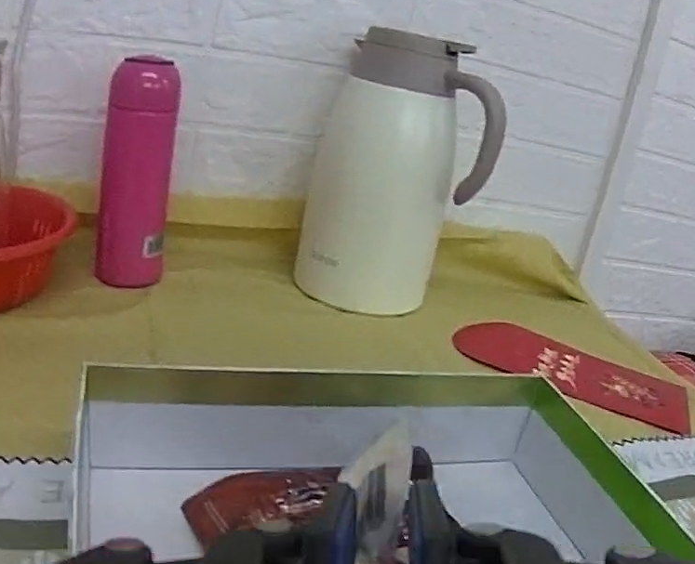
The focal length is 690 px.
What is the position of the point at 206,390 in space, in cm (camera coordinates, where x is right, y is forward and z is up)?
(-7.6, 36.4, -5.7)

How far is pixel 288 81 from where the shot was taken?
66.4cm

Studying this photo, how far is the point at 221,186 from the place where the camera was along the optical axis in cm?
68.7

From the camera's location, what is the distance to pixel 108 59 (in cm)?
60.3

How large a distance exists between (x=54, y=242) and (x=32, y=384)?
127 millimetres

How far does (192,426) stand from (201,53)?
0.397 m

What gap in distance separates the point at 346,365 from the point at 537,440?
0.590ft

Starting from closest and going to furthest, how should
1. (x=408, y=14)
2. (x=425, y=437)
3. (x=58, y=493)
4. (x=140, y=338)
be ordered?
(x=58, y=493) < (x=425, y=437) < (x=140, y=338) < (x=408, y=14)

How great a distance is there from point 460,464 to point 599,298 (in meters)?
0.529

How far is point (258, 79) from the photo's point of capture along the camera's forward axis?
0.653 m

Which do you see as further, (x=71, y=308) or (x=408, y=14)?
(x=408, y=14)

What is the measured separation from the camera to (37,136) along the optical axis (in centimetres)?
61.1

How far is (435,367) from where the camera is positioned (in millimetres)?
578

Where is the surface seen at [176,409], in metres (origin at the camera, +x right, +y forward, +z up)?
(-0.093, 0.363, -0.068)

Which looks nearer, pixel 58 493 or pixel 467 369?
pixel 58 493

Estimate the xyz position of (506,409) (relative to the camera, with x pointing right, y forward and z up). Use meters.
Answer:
(0.101, 0.429, -0.081)

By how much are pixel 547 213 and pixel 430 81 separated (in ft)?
0.968

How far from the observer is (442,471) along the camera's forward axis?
428mm

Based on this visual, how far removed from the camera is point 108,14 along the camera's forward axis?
1.920 feet

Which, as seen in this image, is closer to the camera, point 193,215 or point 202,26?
point 202,26

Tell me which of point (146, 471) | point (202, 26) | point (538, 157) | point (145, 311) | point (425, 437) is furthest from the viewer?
point (538, 157)

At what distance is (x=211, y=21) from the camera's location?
61.8 centimetres

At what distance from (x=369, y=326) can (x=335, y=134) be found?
0.177 metres
